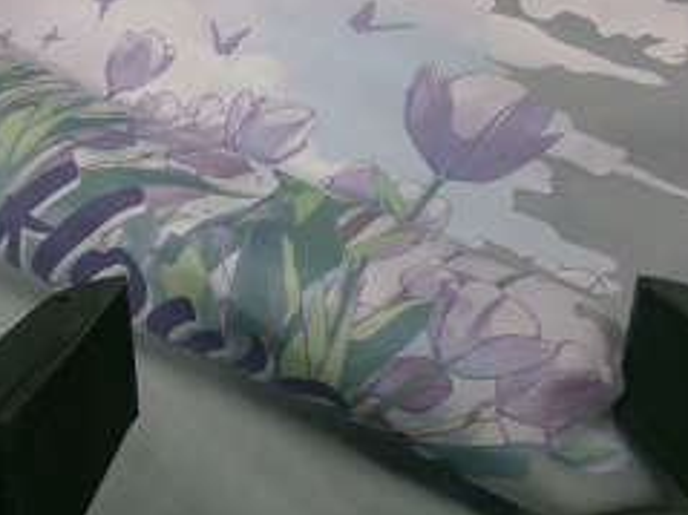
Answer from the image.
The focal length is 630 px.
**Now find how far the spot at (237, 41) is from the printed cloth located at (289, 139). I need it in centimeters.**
3.8 centimetres

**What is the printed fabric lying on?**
A plain grey surface

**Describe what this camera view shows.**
A piece of fabric-like material printed with purple tulips, green leaves and a pale cloudy sky fills most of the view. Part of some dark purple lettering runs along its lower edge, next to a plain greyish surface. Two dark gripper jaws stick into view at the lower left and right.

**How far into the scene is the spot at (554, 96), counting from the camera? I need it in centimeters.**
15.9 centimetres

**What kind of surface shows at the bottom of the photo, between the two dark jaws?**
A plain greyish surface

